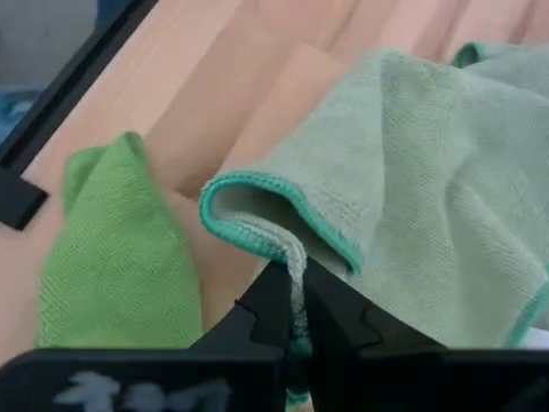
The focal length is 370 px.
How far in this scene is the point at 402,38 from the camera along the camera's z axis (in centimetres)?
26.5

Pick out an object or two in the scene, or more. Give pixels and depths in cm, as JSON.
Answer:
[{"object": "sage green towel", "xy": [436, 196], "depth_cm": 21.5}]

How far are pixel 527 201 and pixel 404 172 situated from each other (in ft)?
0.293

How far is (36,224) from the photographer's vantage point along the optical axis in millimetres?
194

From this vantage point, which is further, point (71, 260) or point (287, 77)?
point (287, 77)

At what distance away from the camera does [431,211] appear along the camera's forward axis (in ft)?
0.703

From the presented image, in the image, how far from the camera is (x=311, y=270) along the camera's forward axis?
9.3 centimetres

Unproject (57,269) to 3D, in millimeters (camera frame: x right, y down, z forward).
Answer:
(-98, 29, 162)

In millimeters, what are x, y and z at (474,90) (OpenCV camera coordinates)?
(119, -69, 227)

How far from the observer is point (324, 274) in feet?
0.299

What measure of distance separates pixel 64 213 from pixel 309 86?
6.55 inches

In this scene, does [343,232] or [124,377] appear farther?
[343,232]

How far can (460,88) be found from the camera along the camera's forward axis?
0.225 meters

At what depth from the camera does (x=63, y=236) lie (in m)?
0.167

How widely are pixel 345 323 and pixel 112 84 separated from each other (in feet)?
0.692

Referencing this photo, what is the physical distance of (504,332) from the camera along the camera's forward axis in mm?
200

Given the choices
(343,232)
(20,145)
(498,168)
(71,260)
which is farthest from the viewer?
(498,168)

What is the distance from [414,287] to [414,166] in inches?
2.67
